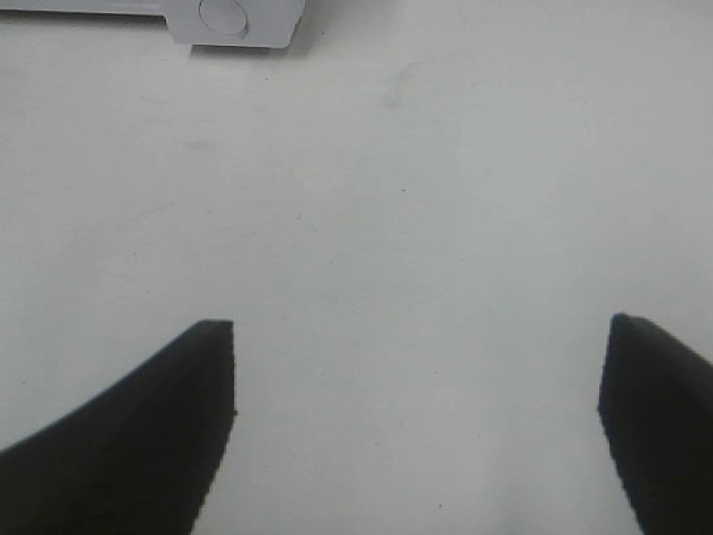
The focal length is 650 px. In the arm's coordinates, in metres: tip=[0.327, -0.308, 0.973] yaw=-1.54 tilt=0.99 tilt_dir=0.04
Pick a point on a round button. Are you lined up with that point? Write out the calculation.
Round button: pixel (223, 15)
Going straight down, the gripper lands: below the picture
Error right in the picture: about -0.140 m
Error up in the picture: about 0.352 m
Picture right, in the arm's axes = (cos(yaw), sin(yaw)) = (cos(-1.54), sin(-1.54)) = (0.031, -1.000)
Picture up, in the arm's axes = (-sin(yaw), cos(yaw)) = (1.000, 0.031)
Move = error right * picture right + error up * picture up = -0.140 * (0.031, -1.000) + 0.352 * (1.000, 0.031) = (0.348, 0.151) m
Target = tip + move = (0.327, -0.308) + (0.348, 0.151) = (0.675, -0.157) m
Distance to move = sqrt(0.348^2 + 0.151^2) = 0.379 m
Lined up (within 0.02 m)? 0.379 >= 0.02, so no
